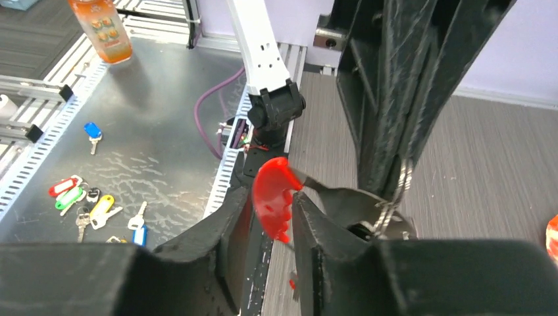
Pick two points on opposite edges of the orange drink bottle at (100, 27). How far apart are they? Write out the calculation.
Physical span ≈ 7.9 cm
Edge pixels: (86, 35), (119, 18)
Span in the image = √((119 - 86)² + (35 - 18)²) = 37 px
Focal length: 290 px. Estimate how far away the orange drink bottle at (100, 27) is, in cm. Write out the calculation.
Distance = focal length × physical span / span in the image = 290 × 7.9 / 37 = 61.9 cm
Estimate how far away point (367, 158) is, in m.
0.12
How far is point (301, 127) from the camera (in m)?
0.62
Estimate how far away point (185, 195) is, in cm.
51.8
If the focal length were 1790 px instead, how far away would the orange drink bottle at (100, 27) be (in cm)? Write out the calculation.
Distance = focal length × physical span / span in the image = 1790 × 7.9 / 37 = 382.2 cm
